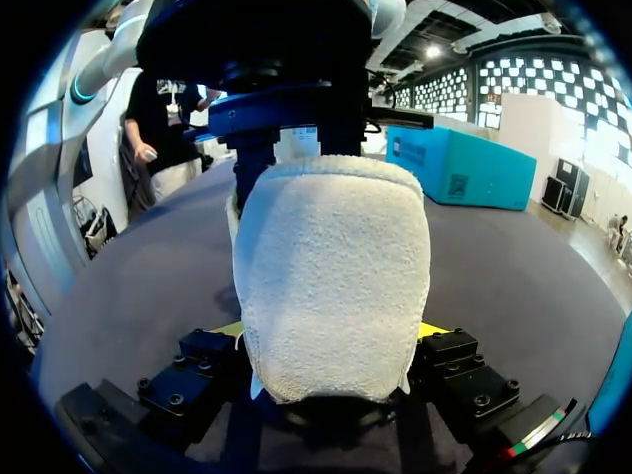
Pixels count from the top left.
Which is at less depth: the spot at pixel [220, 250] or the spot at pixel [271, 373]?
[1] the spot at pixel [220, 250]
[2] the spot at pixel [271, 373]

2

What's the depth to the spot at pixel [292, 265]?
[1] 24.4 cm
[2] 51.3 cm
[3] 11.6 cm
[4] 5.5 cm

4

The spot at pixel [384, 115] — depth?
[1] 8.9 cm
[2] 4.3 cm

1

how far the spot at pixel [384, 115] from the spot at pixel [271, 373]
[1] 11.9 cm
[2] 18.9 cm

1

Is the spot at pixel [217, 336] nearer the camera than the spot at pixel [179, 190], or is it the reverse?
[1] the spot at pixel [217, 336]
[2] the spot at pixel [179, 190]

1

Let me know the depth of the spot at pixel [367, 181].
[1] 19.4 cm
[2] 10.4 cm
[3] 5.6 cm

3

